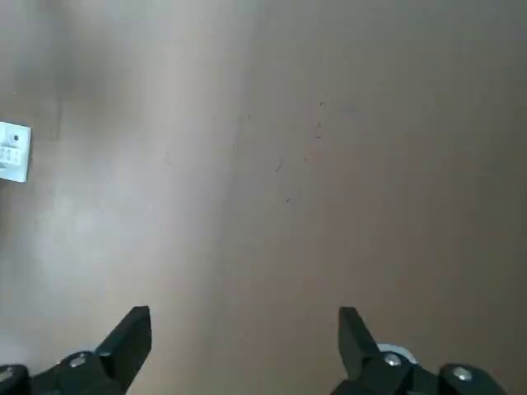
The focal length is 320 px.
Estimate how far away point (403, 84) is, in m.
0.521
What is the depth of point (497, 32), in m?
0.504
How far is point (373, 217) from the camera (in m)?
0.551
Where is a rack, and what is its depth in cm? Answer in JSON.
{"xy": [11, 152], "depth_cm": 56.3}
